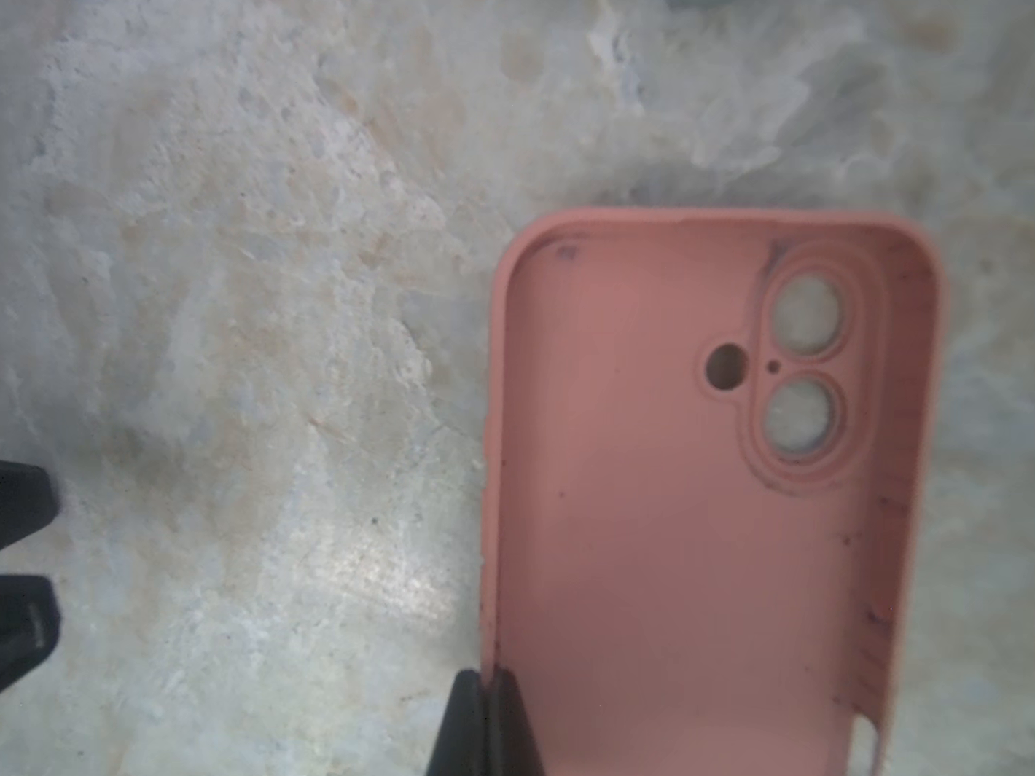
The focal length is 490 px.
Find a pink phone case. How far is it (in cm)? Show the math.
Location: (698, 566)
Opposite edges: (484, 527), (912, 540)
Size in pixels = sqrt((912 - 484)^2 + (540 - 527)^2) = 428 px
Actual size ≈ 7.9 cm
Depth = focal length * actual size / size in pixels = 490 * 7.9 / 428 = 9.0 cm
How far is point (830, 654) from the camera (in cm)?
9.8
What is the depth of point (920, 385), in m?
0.087
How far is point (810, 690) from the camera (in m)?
0.099
